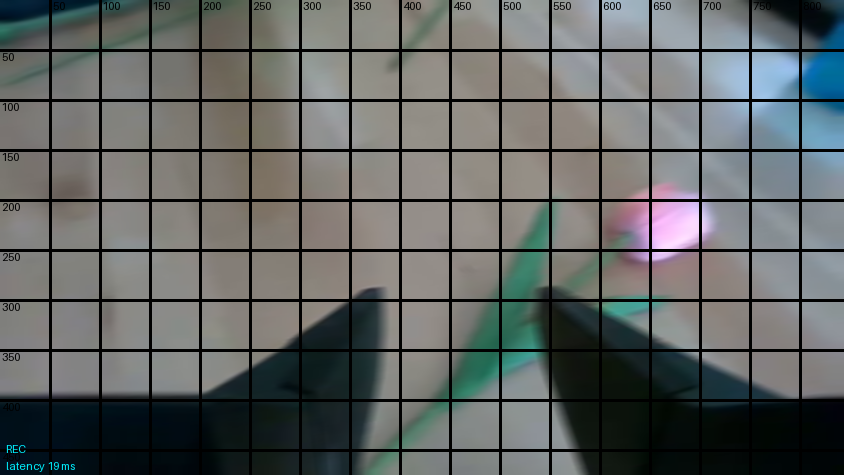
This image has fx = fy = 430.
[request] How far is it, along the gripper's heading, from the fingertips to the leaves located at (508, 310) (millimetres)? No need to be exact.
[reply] about 79 mm
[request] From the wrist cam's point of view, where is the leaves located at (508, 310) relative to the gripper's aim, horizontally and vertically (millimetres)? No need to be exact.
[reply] 31 mm to the right / 48 mm down
